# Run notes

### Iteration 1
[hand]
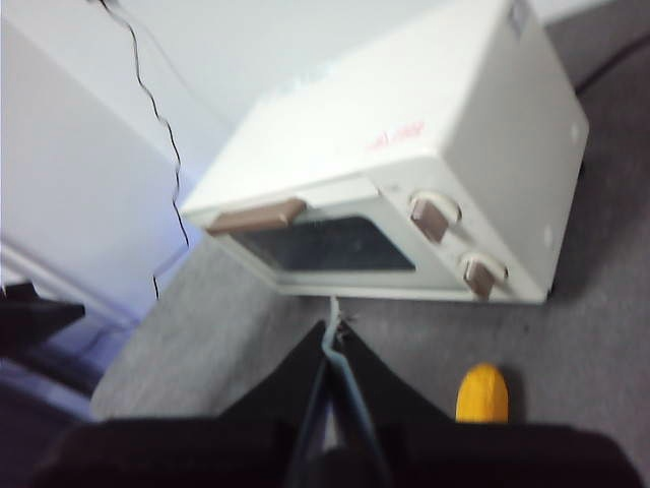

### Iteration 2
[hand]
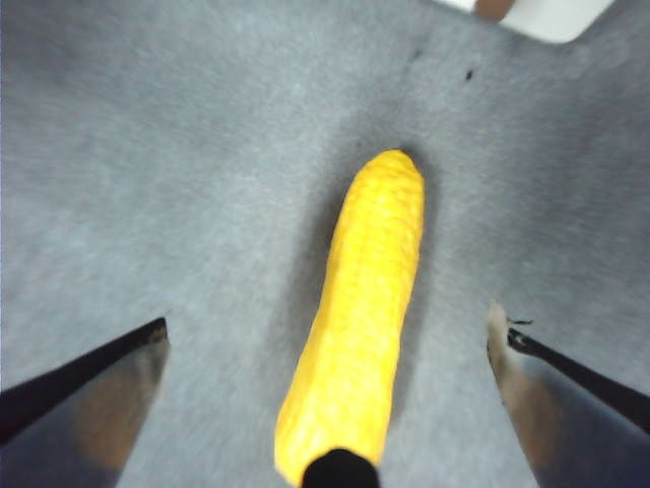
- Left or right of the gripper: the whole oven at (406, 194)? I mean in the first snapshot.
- right
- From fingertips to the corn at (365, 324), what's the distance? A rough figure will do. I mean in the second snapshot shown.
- 0.03 metres
